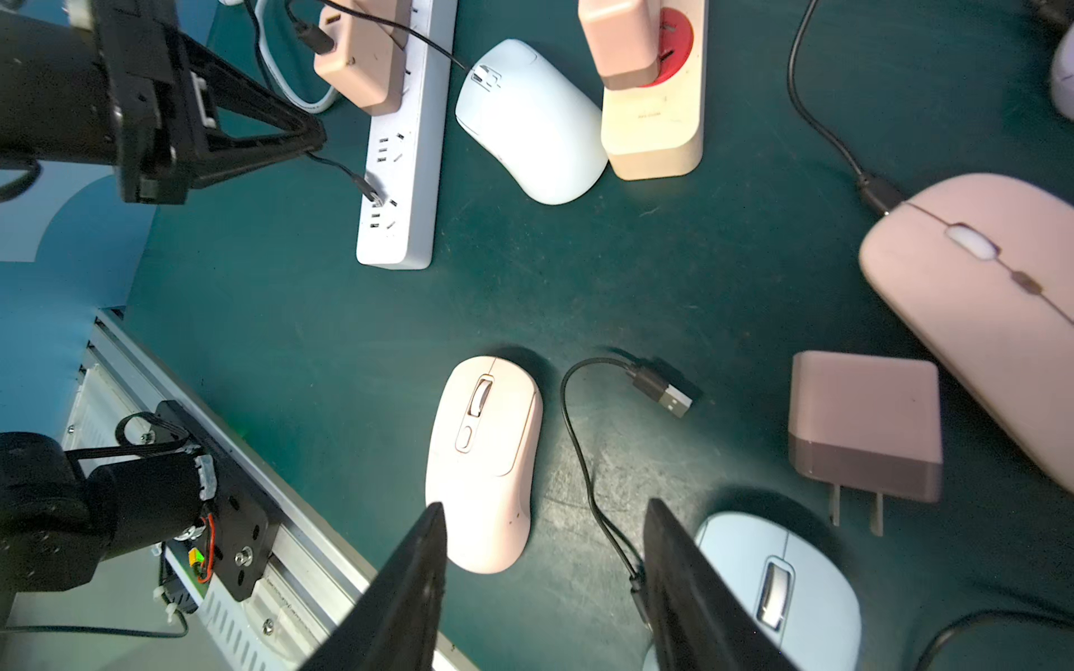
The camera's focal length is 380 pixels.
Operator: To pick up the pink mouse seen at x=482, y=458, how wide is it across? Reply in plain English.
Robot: The real width of the pink mouse seen at x=482, y=458 is roughly 2.3 inches.
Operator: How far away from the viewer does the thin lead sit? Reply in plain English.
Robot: Measured from the camera, the thin lead is 10.5 inches away.
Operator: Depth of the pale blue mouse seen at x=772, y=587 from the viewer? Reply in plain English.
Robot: The z-distance from the camera to the pale blue mouse seen at x=772, y=587 is 5.5 inches.
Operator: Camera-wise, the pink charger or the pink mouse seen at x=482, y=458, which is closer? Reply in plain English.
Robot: Between the pink mouse seen at x=482, y=458 and the pink charger, the nearer to the camera turns out to be the pink mouse.
